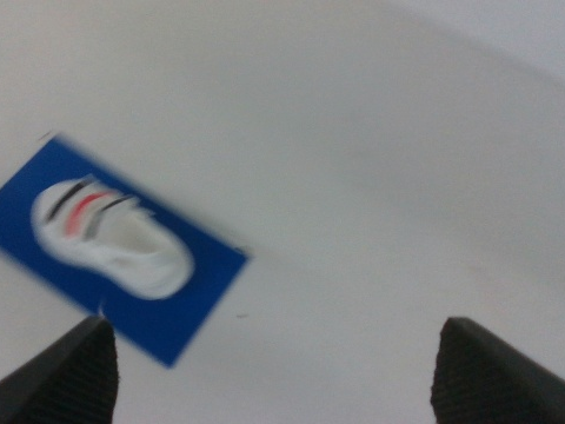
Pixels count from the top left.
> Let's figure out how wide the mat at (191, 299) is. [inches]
About 3.8 in.
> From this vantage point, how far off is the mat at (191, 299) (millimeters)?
About 383 mm.
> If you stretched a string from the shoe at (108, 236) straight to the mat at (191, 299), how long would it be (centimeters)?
About 7.5 cm.
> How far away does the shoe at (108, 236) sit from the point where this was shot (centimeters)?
About 35.7 cm.
